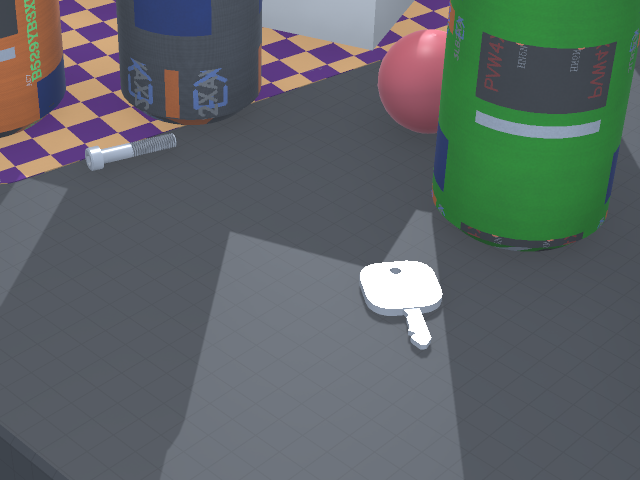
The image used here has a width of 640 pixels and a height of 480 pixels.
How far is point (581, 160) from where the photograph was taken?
47.8 centimetres

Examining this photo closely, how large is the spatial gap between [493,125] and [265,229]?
3.77 inches

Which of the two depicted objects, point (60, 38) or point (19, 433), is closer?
point (19, 433)

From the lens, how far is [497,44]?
1.495 ft

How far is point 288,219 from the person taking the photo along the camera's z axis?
1.693 ft

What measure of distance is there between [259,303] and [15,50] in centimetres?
15.0

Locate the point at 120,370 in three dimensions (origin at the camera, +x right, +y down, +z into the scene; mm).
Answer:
(-65, 42, 441)

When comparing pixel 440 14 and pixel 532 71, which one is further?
pixel 440 14

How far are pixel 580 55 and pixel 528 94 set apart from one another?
22mm

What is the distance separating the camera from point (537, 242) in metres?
0.494

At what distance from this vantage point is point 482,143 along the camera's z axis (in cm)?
47.9

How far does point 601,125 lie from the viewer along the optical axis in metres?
0.474

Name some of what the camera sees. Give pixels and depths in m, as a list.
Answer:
- ball [414,80]: 0.545 m
- key [403,294]: 0.475 m

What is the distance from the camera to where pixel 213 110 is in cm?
56.2

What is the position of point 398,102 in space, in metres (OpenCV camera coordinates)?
(0.032, -0.056, 0.551)

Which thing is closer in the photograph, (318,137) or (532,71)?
(532,71)

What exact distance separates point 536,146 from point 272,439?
0.140 m

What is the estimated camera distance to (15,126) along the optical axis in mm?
551
